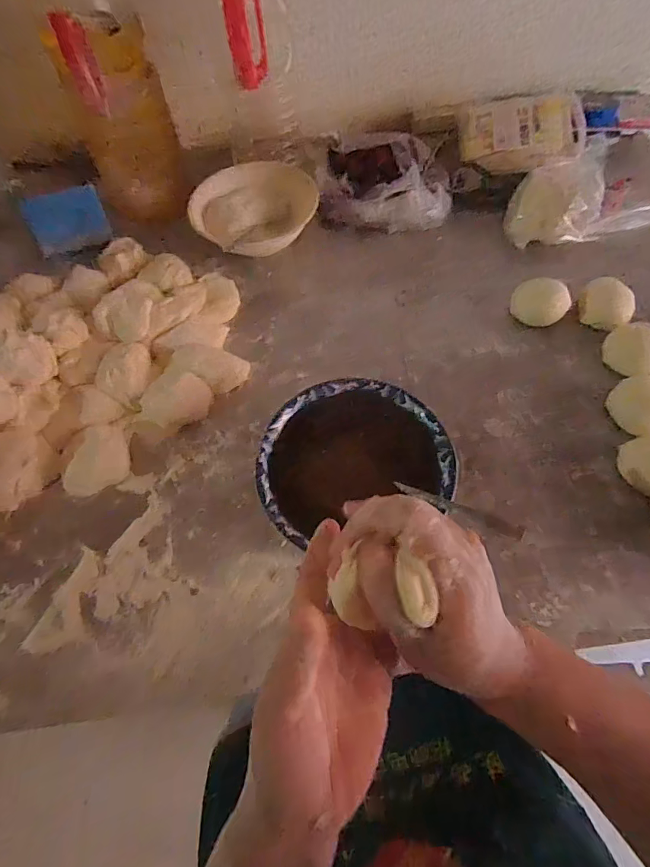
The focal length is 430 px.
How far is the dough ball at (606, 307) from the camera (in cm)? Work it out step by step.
Edges: (576, 303), (635, 303)
Actual span: about 7.0 cm
Span in pixels = 635 - 576 = 59 px
Distance from the camera = focal length * actual span / span in pixels = 430 * 7.0 / 59 = 51.0 cm
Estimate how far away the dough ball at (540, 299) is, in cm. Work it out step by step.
Edges: (509, 302), (572, 302)
Actual span: about 7.4 cm
Span in pixels = 572 - 509 = 63 px
Distance from the camera = focal length * actual span / span in pixels = 430 * 7.4 / 63 = 50.5 cm
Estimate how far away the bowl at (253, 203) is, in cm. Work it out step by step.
Edges: (187, 209), (317, 209)
Actual span: about 17.9 cm
Span in pixels = 317 - 187 = 130 px
Distance from the camera = focal length * actual span / span in pixels = 430 * 17.9 / 130 = 59.2 cm
